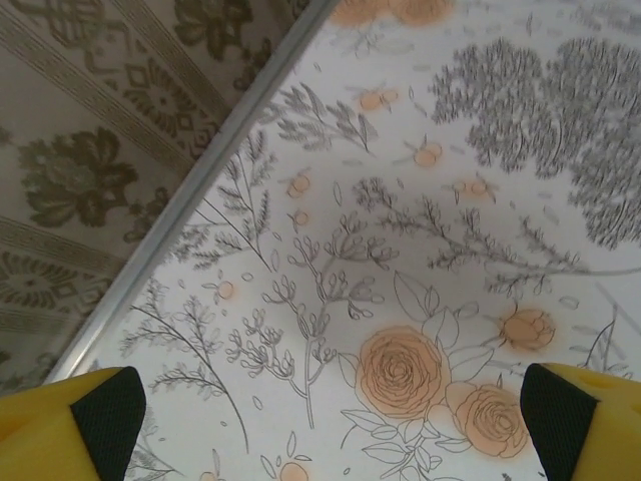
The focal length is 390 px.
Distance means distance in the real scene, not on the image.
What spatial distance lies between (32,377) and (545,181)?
1.088ft

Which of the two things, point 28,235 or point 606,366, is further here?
point 28,235

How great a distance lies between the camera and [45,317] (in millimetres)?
248

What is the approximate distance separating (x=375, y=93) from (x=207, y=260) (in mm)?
132

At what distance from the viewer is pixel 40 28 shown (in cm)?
18.1

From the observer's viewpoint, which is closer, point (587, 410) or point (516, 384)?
point (587, 410)

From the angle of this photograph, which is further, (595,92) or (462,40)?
(462,40)

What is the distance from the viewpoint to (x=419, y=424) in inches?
6.47

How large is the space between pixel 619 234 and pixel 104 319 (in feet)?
1.000

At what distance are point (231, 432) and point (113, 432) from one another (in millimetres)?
113

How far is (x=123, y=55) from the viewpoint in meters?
0.216

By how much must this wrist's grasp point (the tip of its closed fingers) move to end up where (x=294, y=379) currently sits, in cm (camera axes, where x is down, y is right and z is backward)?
(3.1, -1.5, -9.1)

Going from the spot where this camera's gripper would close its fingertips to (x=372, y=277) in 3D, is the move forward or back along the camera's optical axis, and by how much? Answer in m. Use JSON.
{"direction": "forward", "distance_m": 0.095}

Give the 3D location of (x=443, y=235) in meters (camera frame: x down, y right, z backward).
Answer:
(-0.002, 0.057, -0.185)

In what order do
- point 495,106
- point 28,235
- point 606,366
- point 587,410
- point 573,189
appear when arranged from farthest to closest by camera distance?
1. point 28,235
2. point 495,106
3. point 573,189
4. point 606,366
5. point 587,410

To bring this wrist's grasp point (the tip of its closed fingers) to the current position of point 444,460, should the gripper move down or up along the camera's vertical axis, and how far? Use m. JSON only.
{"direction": "down", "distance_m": 0.055}

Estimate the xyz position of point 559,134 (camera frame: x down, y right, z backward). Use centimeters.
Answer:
(-5.0, 11.2, -18.4)

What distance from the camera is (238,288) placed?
20.7 centimetres

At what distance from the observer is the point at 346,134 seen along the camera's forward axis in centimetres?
21.7

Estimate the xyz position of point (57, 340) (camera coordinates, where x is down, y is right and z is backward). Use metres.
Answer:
(0.068, -0.182, -0.263)

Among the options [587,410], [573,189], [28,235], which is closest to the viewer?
[587,410]

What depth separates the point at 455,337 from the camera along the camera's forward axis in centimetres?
17.1

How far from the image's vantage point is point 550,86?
192mm

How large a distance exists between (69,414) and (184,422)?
0.451 feet

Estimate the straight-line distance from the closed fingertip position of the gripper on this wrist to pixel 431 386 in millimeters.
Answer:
91

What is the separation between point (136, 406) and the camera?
93 millimetres

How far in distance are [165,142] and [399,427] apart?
22.5cm
